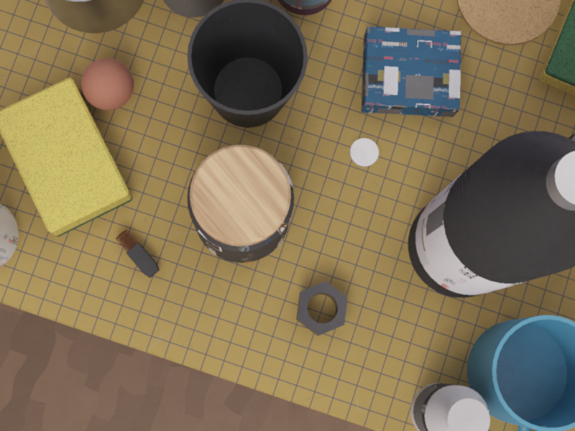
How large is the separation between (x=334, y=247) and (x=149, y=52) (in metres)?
0.230

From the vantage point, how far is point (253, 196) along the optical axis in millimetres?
709

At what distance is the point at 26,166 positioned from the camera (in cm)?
78.9

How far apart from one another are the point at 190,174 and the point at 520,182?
34.4cm

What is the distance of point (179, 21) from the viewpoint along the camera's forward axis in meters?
0.843

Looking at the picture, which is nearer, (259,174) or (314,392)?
(259,174)

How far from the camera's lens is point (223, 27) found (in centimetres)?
77.3

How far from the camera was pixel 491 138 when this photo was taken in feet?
2.749

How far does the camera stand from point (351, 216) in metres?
0.824

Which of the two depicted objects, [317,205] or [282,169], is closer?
[282,169]

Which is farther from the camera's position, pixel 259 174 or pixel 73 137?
pixel 73 137

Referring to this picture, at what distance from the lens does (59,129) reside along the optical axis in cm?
79.5

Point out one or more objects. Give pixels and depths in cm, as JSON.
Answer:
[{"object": "jar", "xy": [241, 203], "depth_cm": 70.8}, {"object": "sponge", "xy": [62, 157], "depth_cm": 79.1}]

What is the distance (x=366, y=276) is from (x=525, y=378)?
15.4 centimetres

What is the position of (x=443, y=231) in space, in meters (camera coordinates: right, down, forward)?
(0.107, 0.011, 0.670)

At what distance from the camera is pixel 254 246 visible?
722 mm

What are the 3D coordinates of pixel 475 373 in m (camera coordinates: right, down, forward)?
(0.149, 0.125, 0.778)

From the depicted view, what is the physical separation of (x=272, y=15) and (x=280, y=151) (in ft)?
0.411
